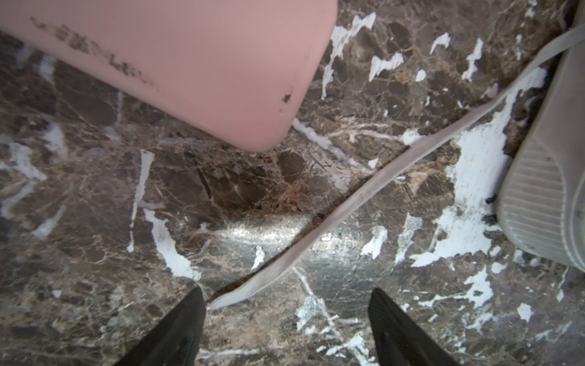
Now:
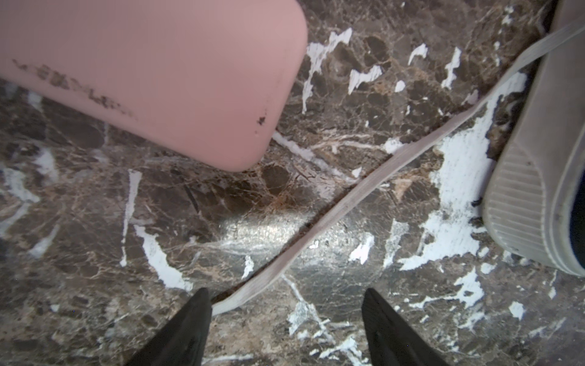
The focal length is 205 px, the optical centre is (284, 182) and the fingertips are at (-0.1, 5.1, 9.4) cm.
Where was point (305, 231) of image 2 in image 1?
[319, 222]
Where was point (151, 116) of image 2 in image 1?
[173, 87]
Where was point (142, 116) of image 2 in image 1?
[164, 87]
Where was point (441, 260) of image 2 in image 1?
[452, 257]
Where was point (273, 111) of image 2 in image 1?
[298, 89]
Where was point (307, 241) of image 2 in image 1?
[320, 232]
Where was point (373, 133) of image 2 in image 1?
[391, 123]
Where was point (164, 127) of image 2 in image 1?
[186, 100]
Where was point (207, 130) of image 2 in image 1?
[231, 106]
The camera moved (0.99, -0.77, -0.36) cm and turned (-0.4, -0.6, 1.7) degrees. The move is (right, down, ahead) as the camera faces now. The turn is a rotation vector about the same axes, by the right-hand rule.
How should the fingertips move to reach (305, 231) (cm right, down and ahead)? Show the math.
Match in image 1: (319, 222)
Lens distortion: small
Without the rotation = (319, 222) rotated by (0.4, 0.6, -1.7) degrees = (322, 220)
Shift in x = 322 − 305 = 17 px
Pixels from centre = 322 − 284 = 38 px
Depth = (focal length × move right − pixels from centre × move ahead) / shift = (205 × 0.99 − 38 × (-0.36)) / 17 = (202.95 − (-13.68)) / 17 = 216.63 / 17 = 12.7 cm
Right of the camera ≈ 1.4 cm
Down from the camera ≈ 2.8 cm
Offset = (right, down, depth) − fingertips = (1.4, 2.8, 12.7) − (-0.1, 5.1, 9.4) = (1.5, -2.3, 3.3) cm
Between the fingers? no
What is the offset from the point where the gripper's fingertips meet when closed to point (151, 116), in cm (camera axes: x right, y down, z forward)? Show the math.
Match in image 1: (173, 87)
Lens distortion: small, but non-square pixels can throw off triangulation
Depth ≈ 7.5 cm
Right of the camera = (x − centre x) × depth / focal length = (151 − 284) × 7.5 / 205 = -4.9 cm
Down from the camera = (y − centre y) × depth / focal length = (116 − 182) × 7.5 / 205 = -2.4 cm
Offset = (right, down, depth) − fingertips = (-4.9, -2.4, 7.5) − (-0.1, 5.1, 9.4) = (-4.8, -7.5, -1.9) cm
Between the fingers? no
